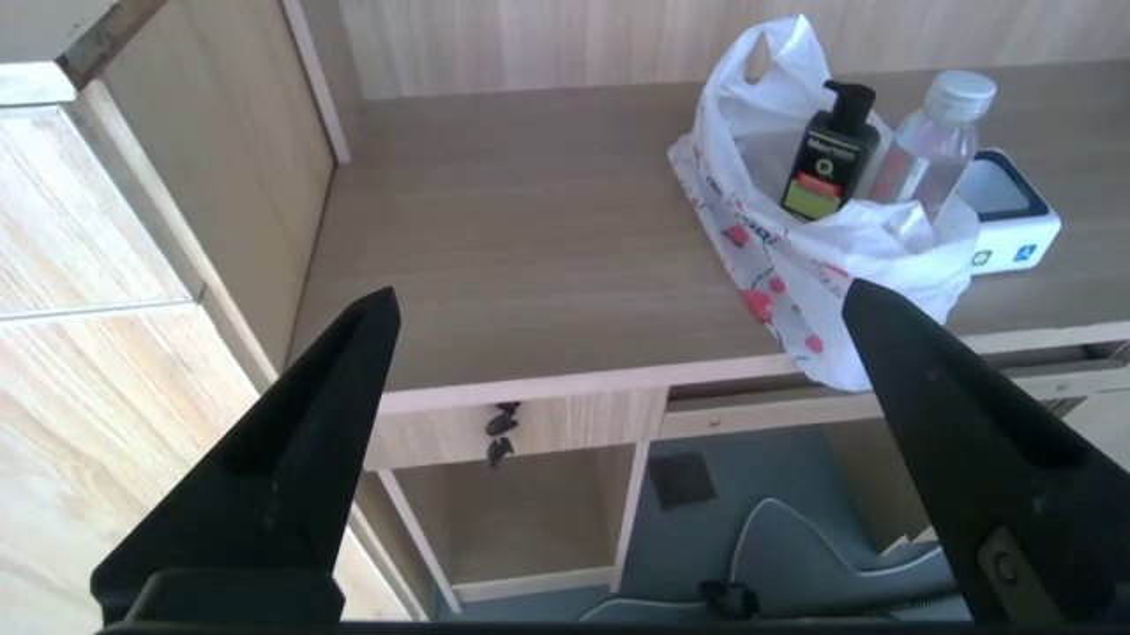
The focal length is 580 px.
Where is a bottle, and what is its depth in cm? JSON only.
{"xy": [841, 140], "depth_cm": 52.7}
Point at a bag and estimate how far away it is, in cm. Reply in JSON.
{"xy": [795, 261], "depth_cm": 45.9}
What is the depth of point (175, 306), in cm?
36.5
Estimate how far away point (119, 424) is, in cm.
44.9
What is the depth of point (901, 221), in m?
0.433
